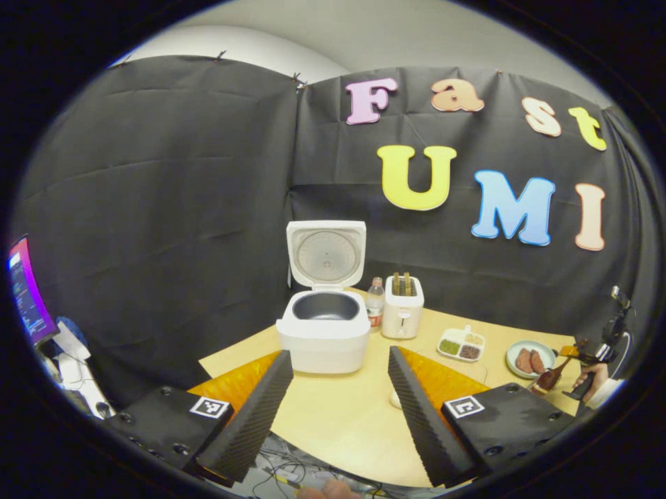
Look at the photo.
Estimate depth: the open rice cooker @ (324, 331). Reply in plain English. -> It's roughly 51.6cm from the lens.
Where along the depth axis is the point at (268, 202), counting from the camera? Reply in plain English. -> 115.5cm.
Please tell me whether the point at (396, 265) or the point at (484, 352) is farther from the camera. Reply in plain English. -> Farther: the point at (396, 265)
